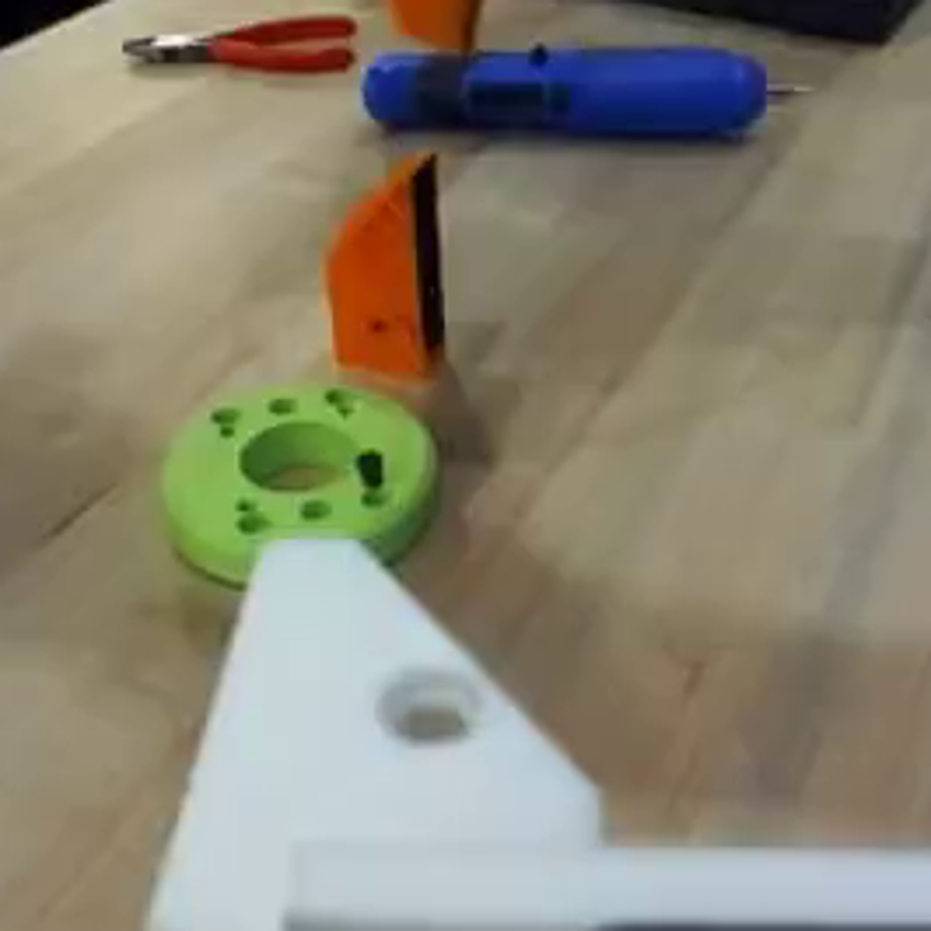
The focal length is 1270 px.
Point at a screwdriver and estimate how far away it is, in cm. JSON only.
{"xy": [680, 92], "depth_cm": 63.8}
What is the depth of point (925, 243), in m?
0.587
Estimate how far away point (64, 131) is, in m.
0.664
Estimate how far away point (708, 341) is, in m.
0.518
